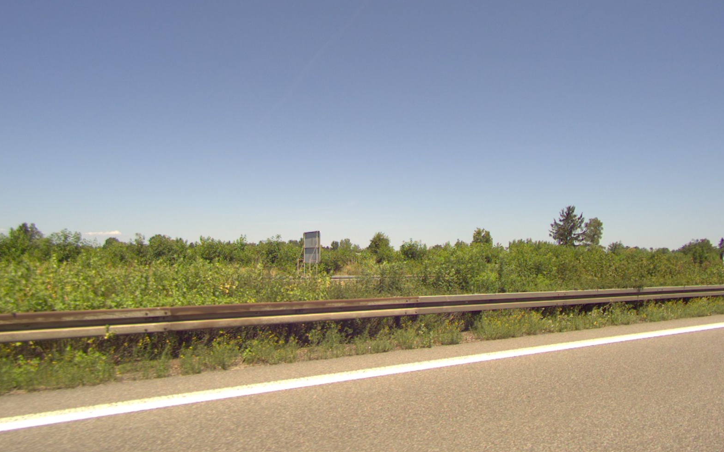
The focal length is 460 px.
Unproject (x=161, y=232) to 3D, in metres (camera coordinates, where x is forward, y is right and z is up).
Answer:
(32.71, -14.69, -0.42)

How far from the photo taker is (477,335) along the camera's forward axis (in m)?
7.84

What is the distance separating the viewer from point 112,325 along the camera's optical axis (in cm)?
518

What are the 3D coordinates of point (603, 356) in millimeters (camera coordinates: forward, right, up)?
(6486, 3368, -1757)

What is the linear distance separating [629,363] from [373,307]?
11.9 feet

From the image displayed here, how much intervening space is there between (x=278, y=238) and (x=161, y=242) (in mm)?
8833

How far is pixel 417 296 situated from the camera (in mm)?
7679

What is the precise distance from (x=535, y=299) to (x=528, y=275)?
47.7 inches

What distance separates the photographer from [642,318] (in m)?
10.5

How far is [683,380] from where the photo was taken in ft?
18.1

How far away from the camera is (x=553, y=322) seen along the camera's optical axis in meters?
8.92

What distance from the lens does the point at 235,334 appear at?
6.76 m

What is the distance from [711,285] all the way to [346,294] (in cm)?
1250

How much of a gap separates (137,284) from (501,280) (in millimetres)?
7123

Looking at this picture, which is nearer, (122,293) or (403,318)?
(122,293)

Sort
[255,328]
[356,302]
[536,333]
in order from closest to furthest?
[255,328]
[356,302]
[536,333]

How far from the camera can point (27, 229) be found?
91.8ft

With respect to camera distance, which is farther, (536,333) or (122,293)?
(536,333)

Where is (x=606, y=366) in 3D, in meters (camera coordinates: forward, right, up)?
(5.98, 3.15, -1.75)

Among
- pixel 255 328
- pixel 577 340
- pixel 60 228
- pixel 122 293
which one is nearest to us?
pixel 122 293

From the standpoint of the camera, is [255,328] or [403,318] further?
[403,318]

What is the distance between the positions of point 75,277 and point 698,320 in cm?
1245

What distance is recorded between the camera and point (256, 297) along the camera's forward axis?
638cm
